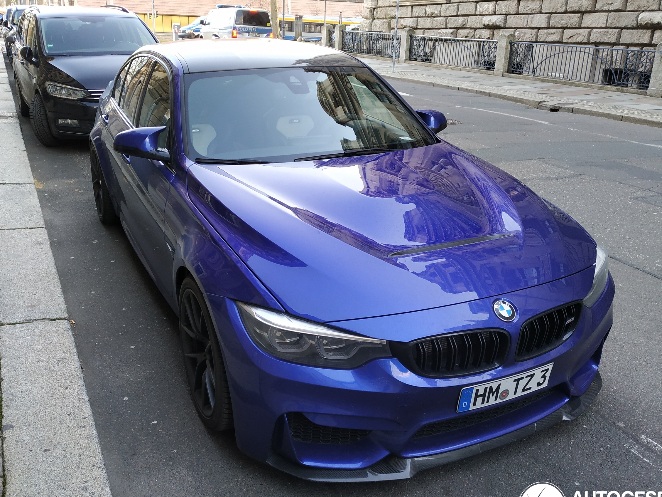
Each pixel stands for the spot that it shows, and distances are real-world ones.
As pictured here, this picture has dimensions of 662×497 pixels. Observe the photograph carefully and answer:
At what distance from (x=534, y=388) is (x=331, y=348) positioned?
851mm

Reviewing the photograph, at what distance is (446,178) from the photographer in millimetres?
3212

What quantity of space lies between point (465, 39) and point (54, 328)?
21.9 meters

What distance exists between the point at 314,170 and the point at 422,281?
1.10m

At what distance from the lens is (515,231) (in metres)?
2.72

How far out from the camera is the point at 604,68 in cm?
1846

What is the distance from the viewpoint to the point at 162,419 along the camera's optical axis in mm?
2939

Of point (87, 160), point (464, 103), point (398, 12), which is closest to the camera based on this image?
point (87, 160)

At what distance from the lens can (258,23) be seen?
1143 inches

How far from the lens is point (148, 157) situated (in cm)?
335

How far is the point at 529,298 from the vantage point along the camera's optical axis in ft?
7.80

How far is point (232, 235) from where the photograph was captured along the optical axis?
263 cm

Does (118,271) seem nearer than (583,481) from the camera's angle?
No

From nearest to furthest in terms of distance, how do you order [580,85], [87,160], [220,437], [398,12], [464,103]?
[220,437] → [87,160] → [464,103] → [580,85] → [398,12]

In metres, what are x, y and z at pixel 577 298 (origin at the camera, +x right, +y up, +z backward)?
(0.98, -0.20, -2.51)

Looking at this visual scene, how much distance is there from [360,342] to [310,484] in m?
0.73

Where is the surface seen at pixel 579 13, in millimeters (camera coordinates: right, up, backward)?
(7968, 7509, -20159)

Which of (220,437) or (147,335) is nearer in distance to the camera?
(220,437)

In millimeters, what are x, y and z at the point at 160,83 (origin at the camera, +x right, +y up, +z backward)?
(-1063, 1023, -3878)

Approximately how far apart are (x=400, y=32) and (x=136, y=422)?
26924mm

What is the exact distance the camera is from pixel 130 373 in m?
3.33

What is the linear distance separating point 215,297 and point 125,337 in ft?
4.83
